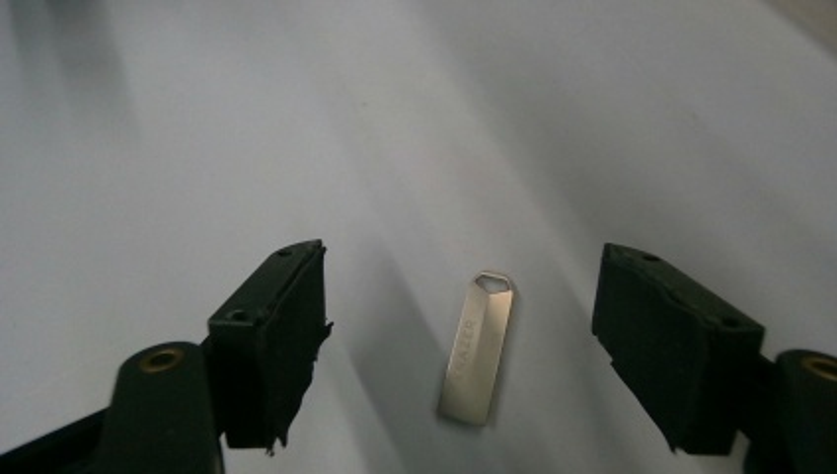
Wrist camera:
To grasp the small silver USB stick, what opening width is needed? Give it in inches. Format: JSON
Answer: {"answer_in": 0.5}
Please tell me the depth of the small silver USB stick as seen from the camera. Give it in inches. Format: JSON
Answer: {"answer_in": 4.4}
